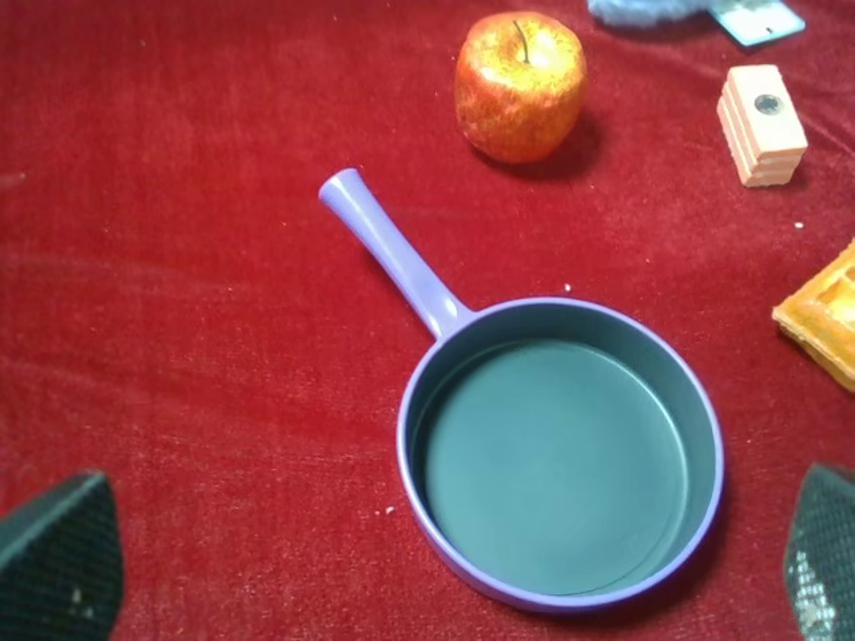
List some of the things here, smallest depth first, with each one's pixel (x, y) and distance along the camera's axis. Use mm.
1. purple toy frying pan: [556, 454]; 392 mm
2. yellow waffle: [819, 315]; 406 mm
3. red yellow apple: [521, 79]; 427 mm

